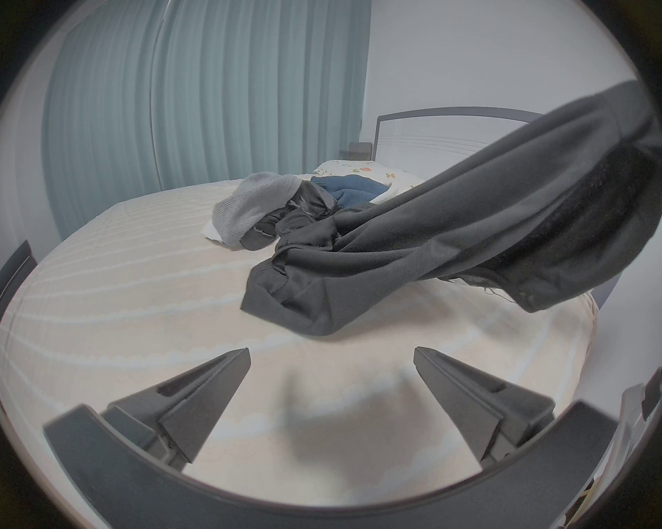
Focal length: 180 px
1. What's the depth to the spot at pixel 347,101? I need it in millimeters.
1174 millimeters
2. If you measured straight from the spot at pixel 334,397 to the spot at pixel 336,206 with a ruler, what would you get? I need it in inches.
15.3 inches
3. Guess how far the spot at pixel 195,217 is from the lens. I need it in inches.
17.2 inches
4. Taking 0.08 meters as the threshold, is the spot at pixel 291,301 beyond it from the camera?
yes
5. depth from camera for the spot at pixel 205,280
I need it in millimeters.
236 millimeters
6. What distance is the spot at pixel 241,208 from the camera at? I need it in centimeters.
28.8 centimeters
